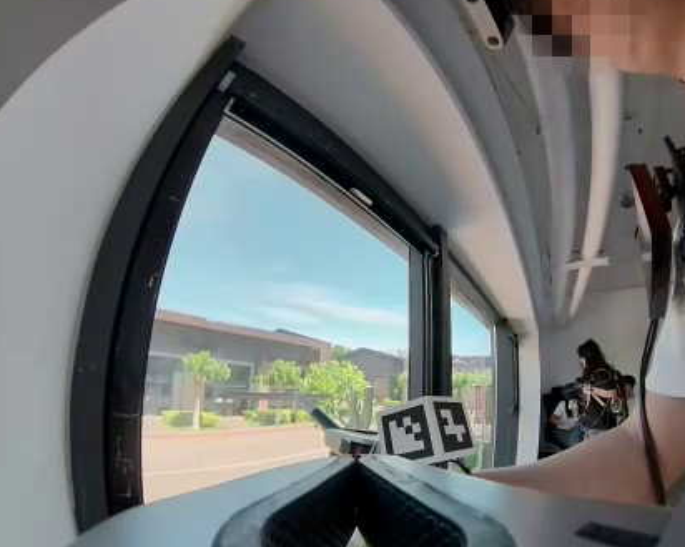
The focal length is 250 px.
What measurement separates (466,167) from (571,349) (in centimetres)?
371.6

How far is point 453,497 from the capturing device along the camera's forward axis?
0.173 feet

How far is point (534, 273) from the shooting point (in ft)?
5.71

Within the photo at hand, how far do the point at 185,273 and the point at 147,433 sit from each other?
0.27 meters

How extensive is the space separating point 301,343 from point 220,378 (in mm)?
199

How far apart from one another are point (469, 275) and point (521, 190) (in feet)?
1.83

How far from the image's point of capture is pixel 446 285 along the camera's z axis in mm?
927

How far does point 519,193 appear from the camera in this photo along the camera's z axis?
1.07 meters

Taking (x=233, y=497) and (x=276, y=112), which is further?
(x=276, y=112)

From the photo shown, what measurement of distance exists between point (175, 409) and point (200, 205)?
1.204ft

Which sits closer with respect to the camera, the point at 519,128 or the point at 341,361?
the point at 341,361

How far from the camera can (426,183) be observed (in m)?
0.82

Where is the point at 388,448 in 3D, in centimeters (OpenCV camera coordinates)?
(4.5, 17.2, 20.8)

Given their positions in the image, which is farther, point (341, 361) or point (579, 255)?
point (579, 255)

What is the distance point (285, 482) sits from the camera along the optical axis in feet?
0.22

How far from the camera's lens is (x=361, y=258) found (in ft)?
2.51

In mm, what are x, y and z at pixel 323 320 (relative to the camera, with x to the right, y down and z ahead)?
(-48, 113, 610)

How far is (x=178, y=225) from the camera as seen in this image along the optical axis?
413 mm

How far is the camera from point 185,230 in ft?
1.38

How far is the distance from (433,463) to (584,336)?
4.18 metres

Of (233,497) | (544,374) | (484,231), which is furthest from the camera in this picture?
(544,374)

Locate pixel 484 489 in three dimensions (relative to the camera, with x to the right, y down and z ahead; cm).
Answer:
(4.7, 6.8, 5.5)

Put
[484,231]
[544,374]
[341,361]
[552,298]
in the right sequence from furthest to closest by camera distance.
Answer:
[544,374], [552,298], [484,231], [341,361]
